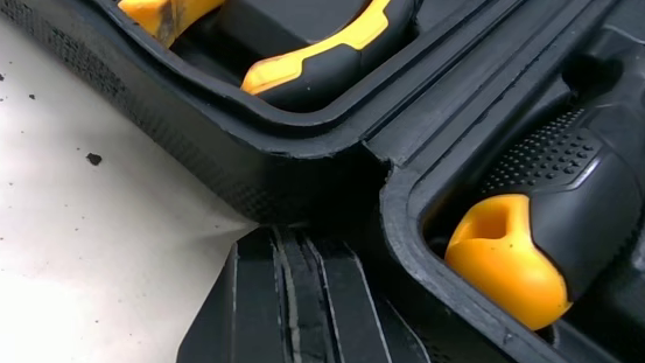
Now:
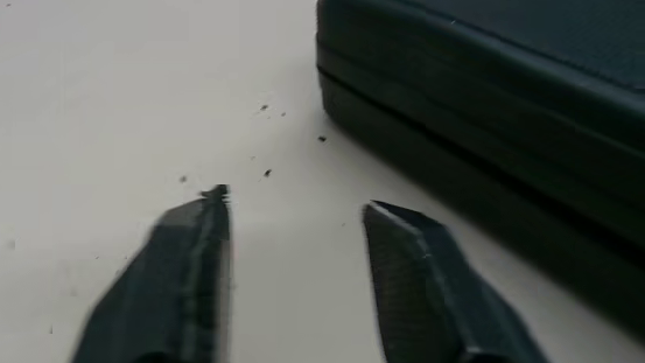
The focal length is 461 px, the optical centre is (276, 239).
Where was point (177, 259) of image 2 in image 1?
on the gripper
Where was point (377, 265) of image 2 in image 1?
on the gripper
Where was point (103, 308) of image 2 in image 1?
on the gripper
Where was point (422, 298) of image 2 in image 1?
on the gripper
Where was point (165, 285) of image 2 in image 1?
on the gripper
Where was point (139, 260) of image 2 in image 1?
on the gripper
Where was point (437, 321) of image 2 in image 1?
on the gripper
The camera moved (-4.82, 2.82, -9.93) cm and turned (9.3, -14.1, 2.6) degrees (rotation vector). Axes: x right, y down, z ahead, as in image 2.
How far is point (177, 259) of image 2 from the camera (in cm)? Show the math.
In image 1: it moves with the camera, so can't triangulate
Estimated depth ≈ 6.6 cm
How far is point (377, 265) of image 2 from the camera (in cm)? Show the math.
In image 1: it moves with the camera, so can't triangulate
Estimated depth ≈ 9.0 cm
